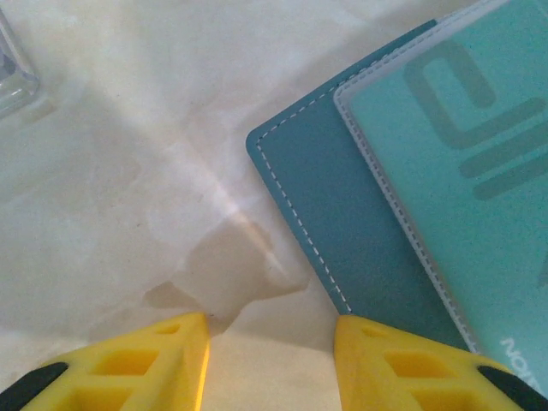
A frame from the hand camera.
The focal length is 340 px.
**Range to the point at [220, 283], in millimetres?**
97 millimetres.

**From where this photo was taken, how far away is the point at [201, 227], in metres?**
0.100 metres.

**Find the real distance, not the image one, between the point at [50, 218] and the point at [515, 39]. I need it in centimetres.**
12.9 centimetres.

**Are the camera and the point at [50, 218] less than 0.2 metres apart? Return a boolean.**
True

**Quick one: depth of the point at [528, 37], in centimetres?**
7.2 centimetres.

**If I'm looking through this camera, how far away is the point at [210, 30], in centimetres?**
10.9 centimetres.

